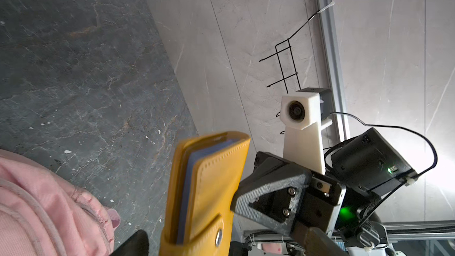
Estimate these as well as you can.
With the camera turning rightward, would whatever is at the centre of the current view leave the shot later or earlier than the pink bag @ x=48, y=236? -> later
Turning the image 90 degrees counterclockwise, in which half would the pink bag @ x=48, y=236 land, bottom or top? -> bottom
